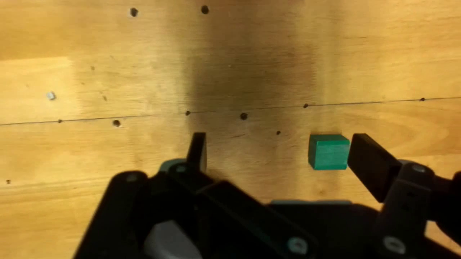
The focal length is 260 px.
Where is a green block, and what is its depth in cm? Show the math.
Location: (330, 153)
Edge pixels: (329, 134), (329, 169)
Apparent size = 169 - 134 = 35 px
True size ≈ 4.4 cm
Depth = focal length × true size / apparent size = 260 × 4.4 / 35 = 32.7 cm
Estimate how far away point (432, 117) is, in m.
0.332
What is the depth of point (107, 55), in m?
0.319
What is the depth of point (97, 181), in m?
0.349
